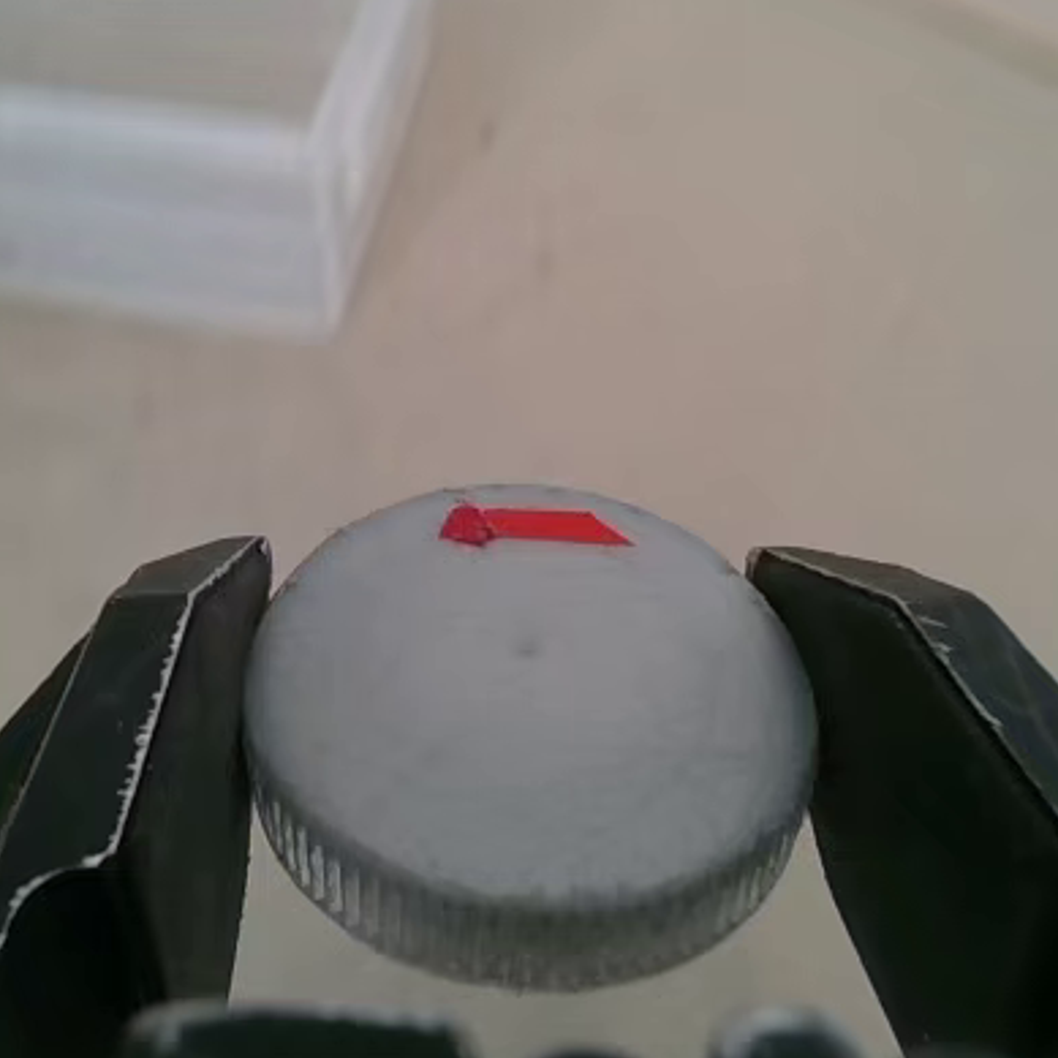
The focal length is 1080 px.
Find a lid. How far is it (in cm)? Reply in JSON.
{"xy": [531, 722], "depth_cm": 7.9}
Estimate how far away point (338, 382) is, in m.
0.186
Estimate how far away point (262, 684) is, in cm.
8.5
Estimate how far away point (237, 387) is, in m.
0.185
